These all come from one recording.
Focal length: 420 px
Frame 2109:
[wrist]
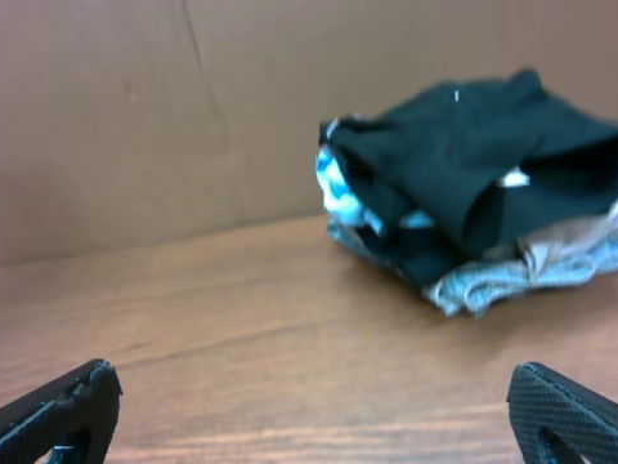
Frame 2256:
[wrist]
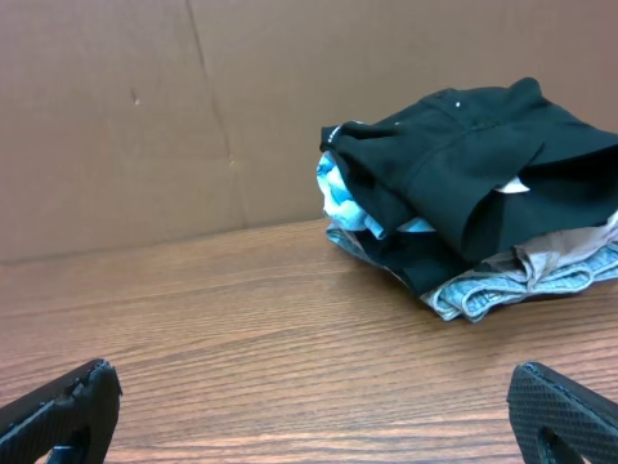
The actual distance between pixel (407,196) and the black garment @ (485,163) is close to 6.8 cm.
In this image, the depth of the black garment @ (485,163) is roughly 32.5 cm.
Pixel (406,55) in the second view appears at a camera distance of 53.2 cm.
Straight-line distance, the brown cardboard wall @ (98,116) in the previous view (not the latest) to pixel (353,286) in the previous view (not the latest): 41.2 cm.
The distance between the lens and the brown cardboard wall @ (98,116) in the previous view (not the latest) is 56.4 cm.
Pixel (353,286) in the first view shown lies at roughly 45.2 cm from the camera.
